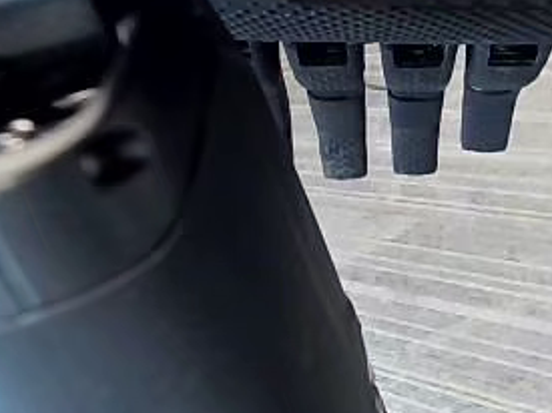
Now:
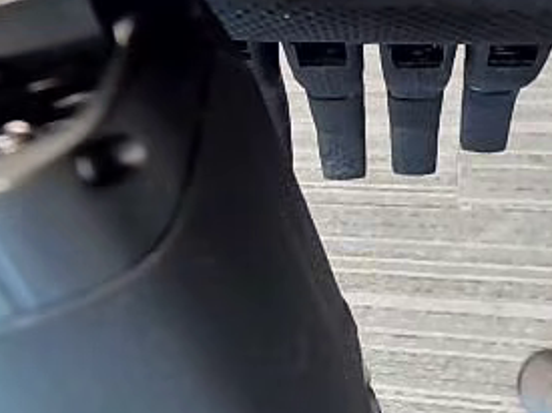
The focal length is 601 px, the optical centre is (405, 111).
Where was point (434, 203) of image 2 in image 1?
out of view
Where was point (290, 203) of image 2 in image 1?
on the gripper
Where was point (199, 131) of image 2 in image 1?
on the gripper
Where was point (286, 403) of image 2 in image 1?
on the gripper
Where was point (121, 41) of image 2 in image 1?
on the gripper
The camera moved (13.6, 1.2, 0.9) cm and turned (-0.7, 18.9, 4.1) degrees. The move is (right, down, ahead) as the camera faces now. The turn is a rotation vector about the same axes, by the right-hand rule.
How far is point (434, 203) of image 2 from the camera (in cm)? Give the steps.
Same point in image 1: out of view, so can't triangulate
Depth ≈ 67.9 cm
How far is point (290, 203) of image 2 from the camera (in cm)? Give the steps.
Same point in image 1: it moves with the camera, so can't triangulate
Depth ≈ 7.2 cm
